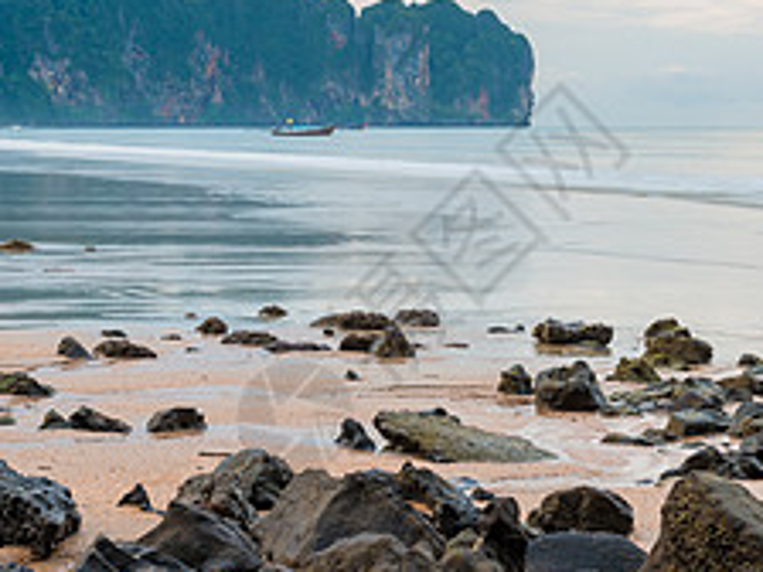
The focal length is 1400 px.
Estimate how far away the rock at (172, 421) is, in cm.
828.1
